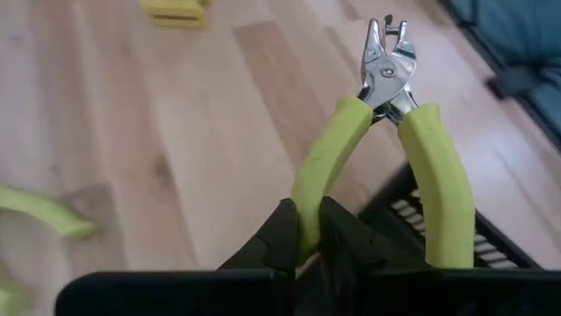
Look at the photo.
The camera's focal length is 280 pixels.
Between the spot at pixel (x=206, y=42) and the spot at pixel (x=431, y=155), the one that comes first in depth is the spot at pixel (x=431, y=155).
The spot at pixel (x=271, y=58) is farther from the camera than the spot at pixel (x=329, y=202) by 16.5 centimetres.
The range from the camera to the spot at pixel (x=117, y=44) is 25.5 centimetres.
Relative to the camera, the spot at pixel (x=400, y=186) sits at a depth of 17.7 centimetres.
